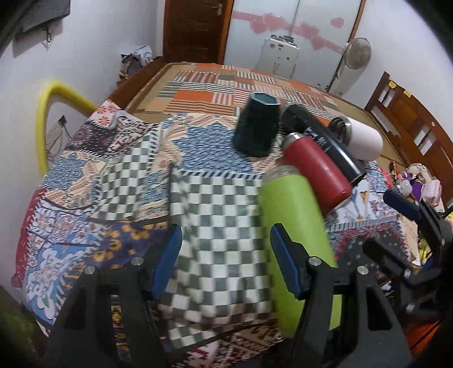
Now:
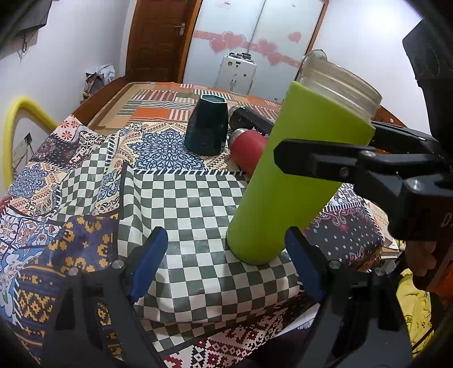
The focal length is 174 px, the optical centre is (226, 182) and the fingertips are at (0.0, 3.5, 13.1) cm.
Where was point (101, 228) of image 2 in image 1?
[148, 237]
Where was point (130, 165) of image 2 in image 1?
[176, 166]
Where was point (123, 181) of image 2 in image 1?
[170, 186]
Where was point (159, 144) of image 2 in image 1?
[206, 141]
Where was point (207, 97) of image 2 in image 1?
[258, 96]
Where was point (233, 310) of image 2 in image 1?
[265, 316]
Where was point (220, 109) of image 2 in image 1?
[272, 110]
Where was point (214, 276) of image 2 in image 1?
[254, 287]
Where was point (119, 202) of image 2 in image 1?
[167, 209]
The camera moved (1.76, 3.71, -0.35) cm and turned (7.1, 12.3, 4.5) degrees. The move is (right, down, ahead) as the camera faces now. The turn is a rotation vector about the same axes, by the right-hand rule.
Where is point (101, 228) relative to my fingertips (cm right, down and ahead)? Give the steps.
Match in image 1: (148, 237)
Lens distortion: significant, but it mostly cancels in the depth
With the camera's turn undone = (148, 237) rotated by (-7.1, -12.3, -4.5) degrees = (98, 280)
Shift in y = 280 - 228 = 52 px
Pixels from centre = 280 - 182 = 98 px
Depth = (focal length * move down - pixels from centre * move ahead) / shift = (174 * 3.71 - 98 * (-0.35)) / 52 = (645.54 - (-34.3)) / 52 = 679.84 / 52 = 13.1 cm
Right of the camera ~ -12.0 cm
Down from the camera ~ 4.5 cm
Offset = (right, down, depth) - fingertips = (-12.0, 4.5, 13.1) - (0.0, 3.5, 13.1) = (-12.0, 1.0, 0.0) cm
Would closing now pinch that exact spot? no
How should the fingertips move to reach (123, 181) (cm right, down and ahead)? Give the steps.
Match in image 1: (170, 186)
Lens distortion: significant, but it mostly cancels in the depth
With the camera's turn undone = (170, 186) rotated by (-7.1, -12.3, -4.5) degrees = (125, 216)
Shift in y = 216 - 181 = 35 px
Pixels from centre = 216 - 182 = 34 px
Depth = (focal length * move down - pixels from centre * move ahead) / shift = (174 * 3.71 - 34 * (-0.35)) / 35 = (645.54 - (-11.9)) / 35 = 657.44 / 35 = 18.8 cm
Right of the camera ~ -12.8 cm
Down from the camera ~ -0.2 cm
Offset = (right, down, depth) - fingertips = (-12.8, -0.2, 18.8) - (0.0, 3.5, 13.1) = (-12.8, -3.7, 5.7) cm
Would closing now pinch that exact spot? no
